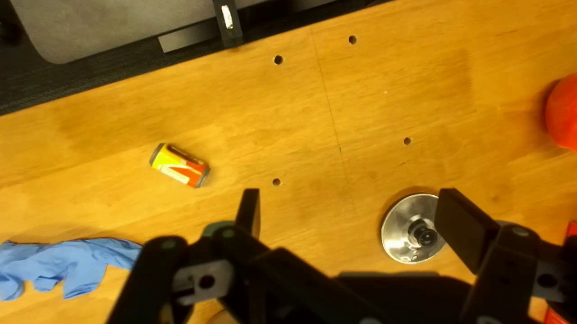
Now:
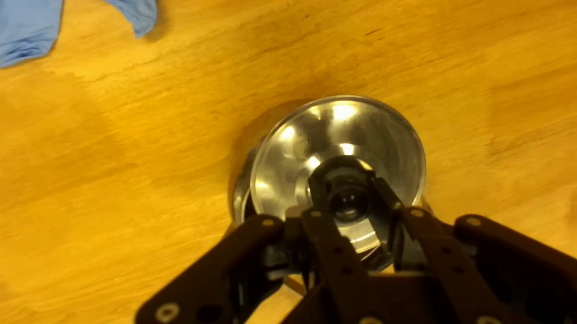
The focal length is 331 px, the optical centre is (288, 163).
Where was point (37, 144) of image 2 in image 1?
out of view
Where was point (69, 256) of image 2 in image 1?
out of view
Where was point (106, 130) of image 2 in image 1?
out of view
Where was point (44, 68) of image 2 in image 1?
[94, 294]
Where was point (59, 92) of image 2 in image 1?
[100, 306]
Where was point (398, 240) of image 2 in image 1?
on the gripper
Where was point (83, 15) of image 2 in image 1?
[120, 269]
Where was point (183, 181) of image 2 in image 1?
out of view
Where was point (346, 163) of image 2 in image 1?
moved
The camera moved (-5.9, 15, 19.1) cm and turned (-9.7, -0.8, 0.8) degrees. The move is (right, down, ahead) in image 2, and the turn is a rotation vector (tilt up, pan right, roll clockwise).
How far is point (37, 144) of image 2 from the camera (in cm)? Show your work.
Match in image 1: out of view, so can't triangulate
Estimated depth ≈ 23.4 cm
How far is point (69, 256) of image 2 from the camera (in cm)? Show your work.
Match in image 1: out of view, so can't triangulate
Estimated depth ≈ 27.7 cm
